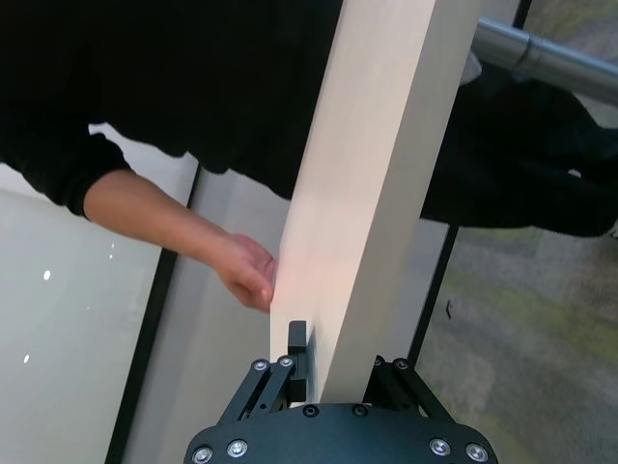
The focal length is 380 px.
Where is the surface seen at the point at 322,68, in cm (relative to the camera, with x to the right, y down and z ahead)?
(2.5, -24.0, 54.0)

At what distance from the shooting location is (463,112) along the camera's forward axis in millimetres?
693

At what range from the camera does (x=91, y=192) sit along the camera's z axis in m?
0.532

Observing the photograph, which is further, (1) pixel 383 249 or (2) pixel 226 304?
(2) pixel 226 304

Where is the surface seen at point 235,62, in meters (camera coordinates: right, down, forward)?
(-0.095, -0.237, 0.515)

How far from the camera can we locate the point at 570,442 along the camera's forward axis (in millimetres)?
844

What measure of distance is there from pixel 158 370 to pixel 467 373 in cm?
104.6

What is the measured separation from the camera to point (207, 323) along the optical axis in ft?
4.414

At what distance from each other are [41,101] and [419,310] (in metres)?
1.378

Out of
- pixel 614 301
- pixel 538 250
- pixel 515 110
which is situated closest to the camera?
pixel 515 110

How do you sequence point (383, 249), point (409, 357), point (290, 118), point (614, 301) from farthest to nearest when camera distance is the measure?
point (409, 357) → point (614, 301) → point (290, 118) → point (383, 249)

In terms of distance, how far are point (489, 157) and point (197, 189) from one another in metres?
0.918

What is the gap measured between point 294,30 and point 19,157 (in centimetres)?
42.8

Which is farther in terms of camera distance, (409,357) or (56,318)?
(409,357)

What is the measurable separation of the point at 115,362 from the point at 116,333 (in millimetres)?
107

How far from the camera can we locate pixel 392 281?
0.124m

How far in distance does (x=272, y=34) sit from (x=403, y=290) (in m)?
1.177

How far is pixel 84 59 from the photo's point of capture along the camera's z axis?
0.495 meters

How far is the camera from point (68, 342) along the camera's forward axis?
4.128 ft

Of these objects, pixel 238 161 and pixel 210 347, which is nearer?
pixel 238 161

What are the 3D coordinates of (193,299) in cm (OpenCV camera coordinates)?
(-38.9, 22.1, 132.7)

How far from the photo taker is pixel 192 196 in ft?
4.218

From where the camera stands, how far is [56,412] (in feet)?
4.191
